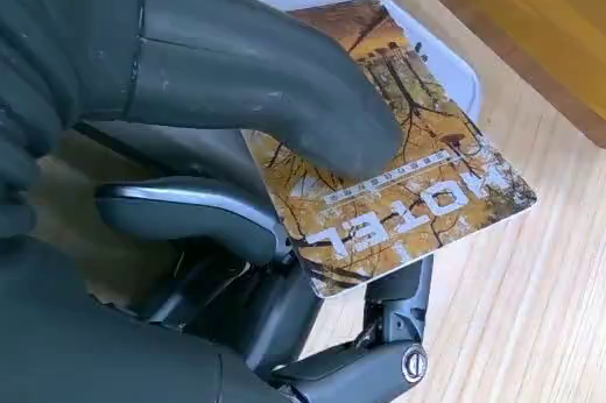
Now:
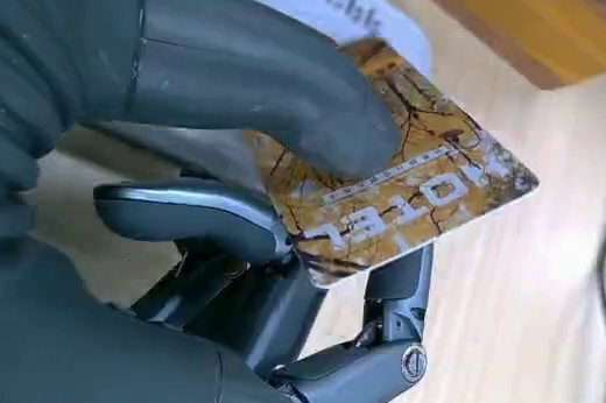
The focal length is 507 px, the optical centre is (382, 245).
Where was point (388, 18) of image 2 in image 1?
[441, 60]
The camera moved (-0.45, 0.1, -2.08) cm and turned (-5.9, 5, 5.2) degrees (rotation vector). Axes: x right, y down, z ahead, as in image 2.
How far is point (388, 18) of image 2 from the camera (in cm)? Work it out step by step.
Match in image 1: (441, 60)
Lens distortion: small
Corrected for the turn = (441, 60) rotated by (5.9, -5, -5.2) degrees = (378, -3)
Disparity in y = -3 - 18 = -21 px
Pixels from centre = -3 - 245 = -248 px
Depth = (focal length * move down - pixels from centre * move ahead) / disparity = (507 * 0.1 - (-248) * (-2.08)) / (-21) = (50.7 - 515.84) / (-21) = -465.14 / (-21) = 22.1 cm
